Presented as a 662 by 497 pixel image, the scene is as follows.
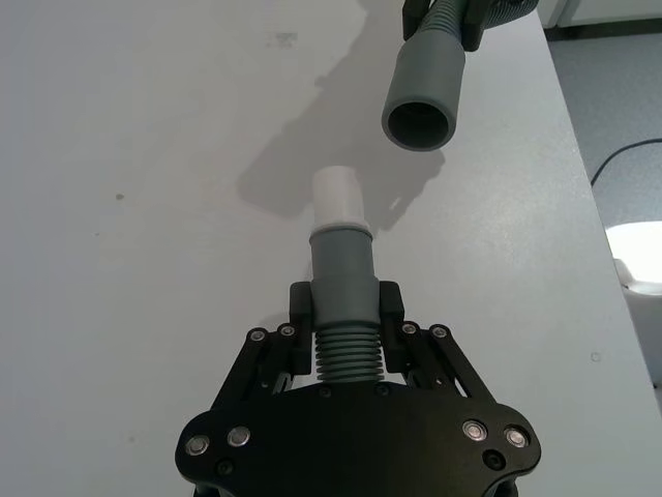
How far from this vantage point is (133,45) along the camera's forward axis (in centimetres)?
34.6

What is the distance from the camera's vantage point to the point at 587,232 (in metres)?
0.261

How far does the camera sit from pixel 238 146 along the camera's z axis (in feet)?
0.984

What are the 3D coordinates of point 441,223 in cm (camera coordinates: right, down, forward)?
(7.1, -1.7, 26.2)

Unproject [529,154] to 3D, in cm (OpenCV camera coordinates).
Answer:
(14.2, -6.8, 28.9)

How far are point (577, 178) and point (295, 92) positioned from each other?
0.219 m

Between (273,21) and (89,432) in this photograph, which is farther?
(273,21)

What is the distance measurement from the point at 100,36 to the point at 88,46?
1.5 centimetres

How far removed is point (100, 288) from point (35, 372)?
54mm

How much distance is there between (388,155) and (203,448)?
9.41 inches

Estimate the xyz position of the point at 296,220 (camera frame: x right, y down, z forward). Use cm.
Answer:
(-2.2, -2.0, 27.2)

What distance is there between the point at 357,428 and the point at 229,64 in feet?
1.077

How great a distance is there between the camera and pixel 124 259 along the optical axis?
253mm

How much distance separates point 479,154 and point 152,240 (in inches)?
9.06

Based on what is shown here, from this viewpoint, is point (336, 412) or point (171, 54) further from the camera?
point (171, 54)

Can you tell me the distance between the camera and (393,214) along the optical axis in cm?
26.5

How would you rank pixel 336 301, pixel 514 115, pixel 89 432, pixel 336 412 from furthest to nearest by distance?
pixel 514 115, pixel 89 432, pixel 336 301, pixel 336 412

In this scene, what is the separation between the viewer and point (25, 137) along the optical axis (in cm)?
29.5

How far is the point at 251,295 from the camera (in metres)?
0.246

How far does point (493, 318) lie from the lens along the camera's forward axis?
23.5 centimetres

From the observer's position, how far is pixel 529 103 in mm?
312

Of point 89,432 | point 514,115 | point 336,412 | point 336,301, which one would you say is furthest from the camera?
point 514,115
